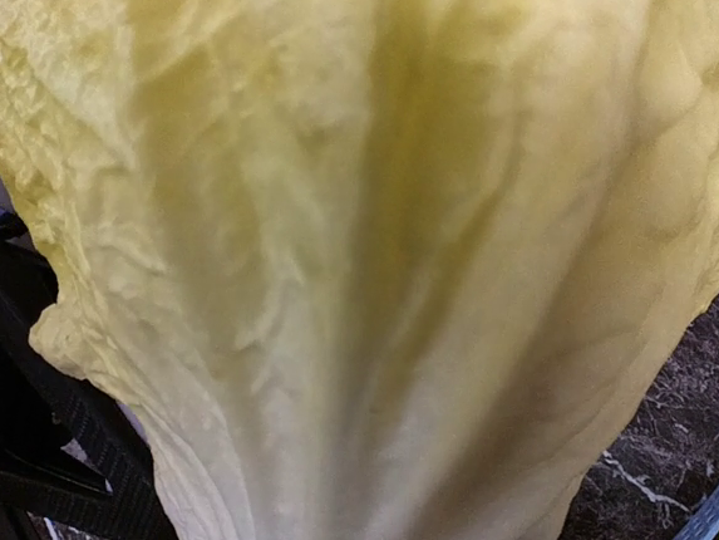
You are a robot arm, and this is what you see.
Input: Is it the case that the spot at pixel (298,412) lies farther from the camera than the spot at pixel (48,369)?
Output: no
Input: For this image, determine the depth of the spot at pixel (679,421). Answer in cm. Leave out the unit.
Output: 29
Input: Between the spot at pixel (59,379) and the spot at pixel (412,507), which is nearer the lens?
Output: spot at pixel (412,507)
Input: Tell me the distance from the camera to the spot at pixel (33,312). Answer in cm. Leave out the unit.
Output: 9
